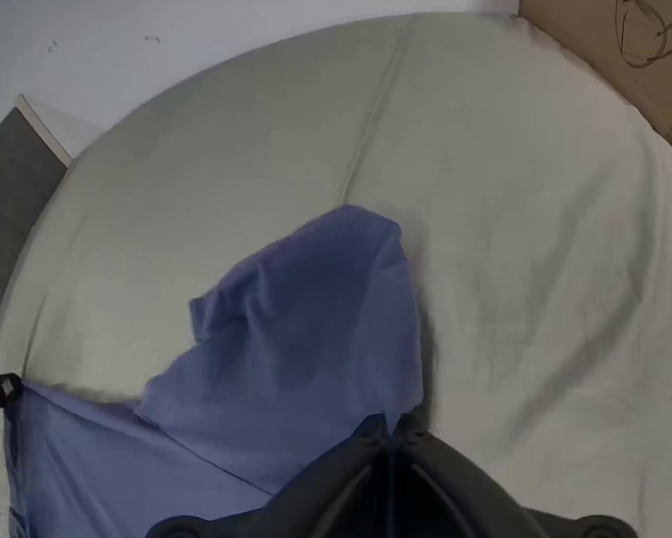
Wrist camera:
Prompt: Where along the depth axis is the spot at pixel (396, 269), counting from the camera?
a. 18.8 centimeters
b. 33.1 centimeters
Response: a.

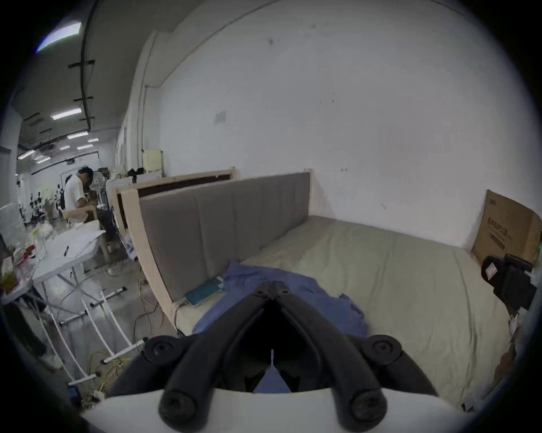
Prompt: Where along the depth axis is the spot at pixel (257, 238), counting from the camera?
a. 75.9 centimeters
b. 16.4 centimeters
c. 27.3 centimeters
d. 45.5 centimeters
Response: a.

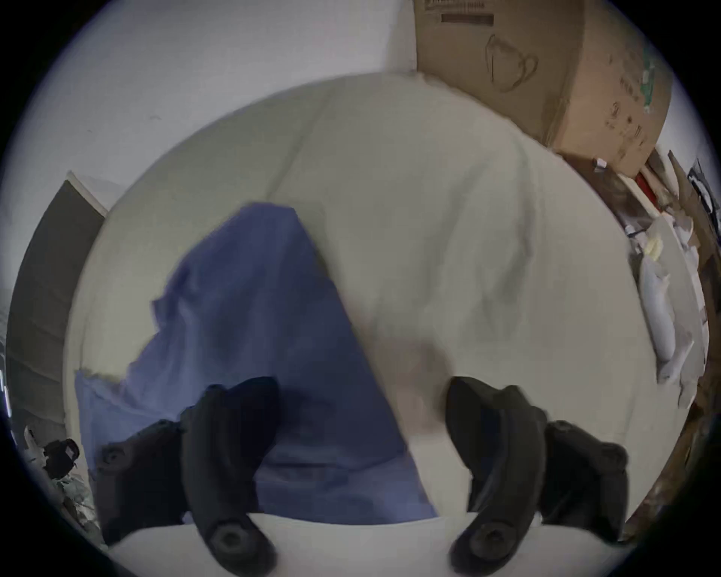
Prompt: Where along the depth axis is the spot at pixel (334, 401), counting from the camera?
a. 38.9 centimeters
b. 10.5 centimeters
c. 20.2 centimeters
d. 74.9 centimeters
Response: b.

